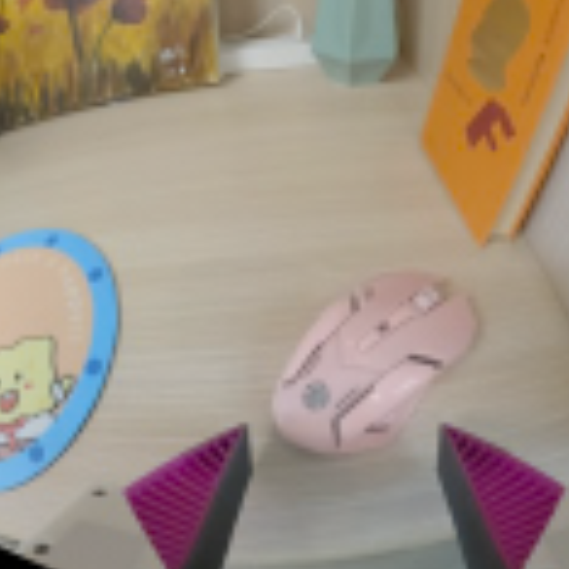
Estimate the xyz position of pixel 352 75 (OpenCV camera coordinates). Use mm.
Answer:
(68, -224, 413)

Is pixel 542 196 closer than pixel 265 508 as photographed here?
No

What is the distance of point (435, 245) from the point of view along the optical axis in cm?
27.8

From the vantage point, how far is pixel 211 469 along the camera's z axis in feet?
0.42

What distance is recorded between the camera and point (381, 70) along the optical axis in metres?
0.41

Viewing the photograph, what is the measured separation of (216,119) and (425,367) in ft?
1.07

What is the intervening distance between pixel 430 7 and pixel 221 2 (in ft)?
0.88

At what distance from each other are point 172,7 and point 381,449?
45.5cm

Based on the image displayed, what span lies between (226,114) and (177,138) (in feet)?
0.19

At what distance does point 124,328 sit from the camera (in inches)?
9.97

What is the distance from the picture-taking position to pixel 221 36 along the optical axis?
1.606ft

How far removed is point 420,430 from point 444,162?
0.21m

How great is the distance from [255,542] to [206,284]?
15.9 cm

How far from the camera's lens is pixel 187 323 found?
0.25m

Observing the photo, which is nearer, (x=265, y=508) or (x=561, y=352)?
(x=265, y=508)

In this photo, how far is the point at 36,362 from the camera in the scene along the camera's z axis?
239 millimetres

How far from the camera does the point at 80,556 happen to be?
0.240 ft

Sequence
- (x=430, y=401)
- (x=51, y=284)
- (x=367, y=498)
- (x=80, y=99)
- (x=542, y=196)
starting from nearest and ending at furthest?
(x=367, y=498)
(x=430, y=401)
(x=542, y=196)
(x=51, y=284)
(x=80, y=99)

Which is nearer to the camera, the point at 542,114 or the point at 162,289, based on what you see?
the point at 542,114

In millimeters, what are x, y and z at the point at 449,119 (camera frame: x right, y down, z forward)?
(123, -126, 288)

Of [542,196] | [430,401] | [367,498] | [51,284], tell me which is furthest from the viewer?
[51,284]

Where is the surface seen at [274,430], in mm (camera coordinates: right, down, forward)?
(-6, 74, 207)

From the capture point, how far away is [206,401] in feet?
0.72
